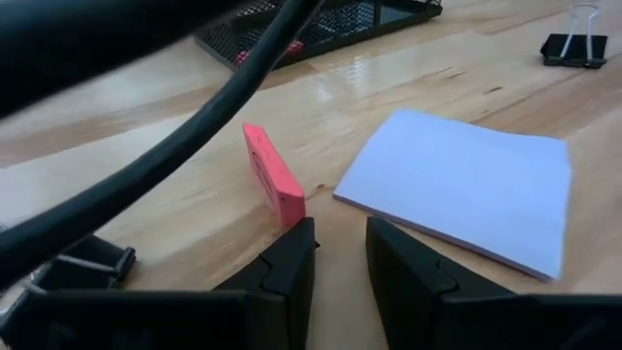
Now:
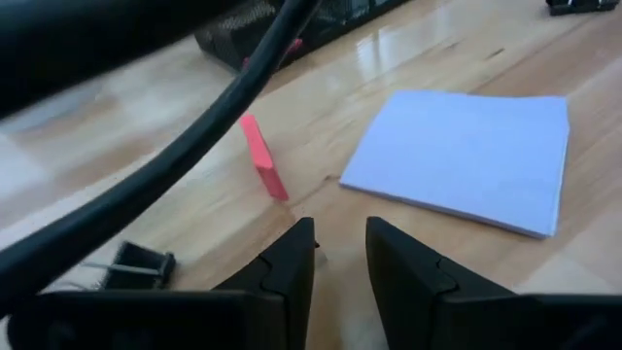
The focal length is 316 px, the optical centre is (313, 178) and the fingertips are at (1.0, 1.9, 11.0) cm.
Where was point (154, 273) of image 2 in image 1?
[108, 270]
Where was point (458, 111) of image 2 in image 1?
[461, 139]
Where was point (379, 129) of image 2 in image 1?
[379, 145]
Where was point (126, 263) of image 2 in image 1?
[74, 255]
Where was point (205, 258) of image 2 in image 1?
[173, 257]
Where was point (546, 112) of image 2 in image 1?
[546, 151]
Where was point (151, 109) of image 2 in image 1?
[123, 88]
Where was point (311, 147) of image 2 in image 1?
[304, 152]
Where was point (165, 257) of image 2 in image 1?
[124, 252]
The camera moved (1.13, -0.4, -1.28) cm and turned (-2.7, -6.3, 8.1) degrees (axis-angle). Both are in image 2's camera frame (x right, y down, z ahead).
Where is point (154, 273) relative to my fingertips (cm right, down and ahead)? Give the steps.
Same point in image 1: (108, 270)
Lens distortion: small
Without the rotation = (108, 270) rotated by (2.7, 6.3, -8.1) degrees = (169, 273)
Disparity in x = 169 - 154 = 15 px
Pixels from centre = 169 - 313 = -144 px
Depth = (focal length * move right - pixels from centre * move ahead) / disparity = (316 * 1.13 - (-144) * (-1.28)) / 15 = (357.08 - 184.32) / 15 = 172.76 / 15 = 11.5 cm
Right of the camera = (x - centre x) * depth / focal length = (154 - 313) * 11.5 / 316 = -5.8 cm
Down from the camera = (y - centre y) * depth / focal length = (273 - 178) * 11.5 / 316 = 3.5 cm
From the fingertips = (right, down, depth) - fingertips = (-5.8, 3.5, 11.5) - (1.0, 1.9, 11.0) = (-6.8, 1.6, 0.5) cm
Would the fingertips close on that exact spot? no
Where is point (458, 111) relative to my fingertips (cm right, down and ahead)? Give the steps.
Same point in image 1: (461, 139)
Lens distortion: small
Without the rotation = (461, 139) rotated by (2.7, 6.3, -8.1) degrees = (499, 96)
Disparity in x = 499 - 458 = 41 px
Pixels from centre = 499 - 313 = 186 px
Depth = (focal length * move right - pixels from centre * move ahead) / disparity = (316 * 1.13 - 186 * (-1.28)) / 41 = (357.08 - (-238.08)) / 41 = 595.16 / 41 = 14.5 cm
Right of the camera = (x - centre x) * depth / focal length = (458 - 313) * 14.5 / 316 = 6.7 cm
Down from the camera = (y - centre y) * depth / focal length = (111 - 178) * 14.5 / 316 = -3.1 cm
From the fingertips = (right, down, depth) - fingertips = (6.7, -3.1, 14.5) - (1.0, 1.9, 11.0) = (5.7, -5.0, 3.5) cm
Would the fingertips close on that exact spot? no
